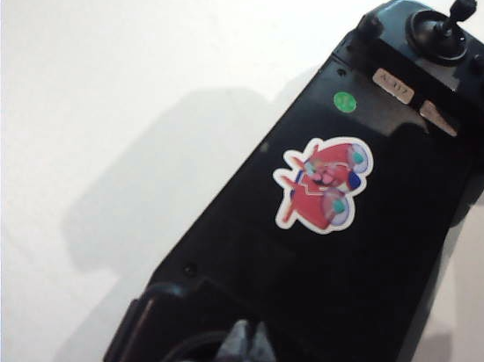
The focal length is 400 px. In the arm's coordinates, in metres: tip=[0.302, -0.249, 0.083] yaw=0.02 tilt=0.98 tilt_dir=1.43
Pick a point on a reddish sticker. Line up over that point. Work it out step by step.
Reddish sticker: at (321, 183)
Going straight down, the gripper lands at: (223, 352)
Offset right in the picture ≈ 0.028 m
Offset up in the picture ≈ 0.059 m
Picture right, in the arm's axes = (cos(yaw), sin(yaw)) = (cos(0.02), sin(0.02)) = (1.000, 0.020)
Picture up, in the arm's axes = (-sin(yaw), cos(yaw)) = (-0.020, 1.000)
Move = offset right · picture right + offset up · picture up = 0.028 · (1.000, 0.020) + 0.059 · (-0.020, 1.000) = (0.027, 0.060) m
Goal = tip + move = (0.302, -0.249) + (0.027, 0.060) = (0.329, -0.189) m
Distance to move = √(0.027² + 0.060²) = 0.066 m
Lined up before the move (within 0.02 m)? 0.066 ≥ 0.02, so no
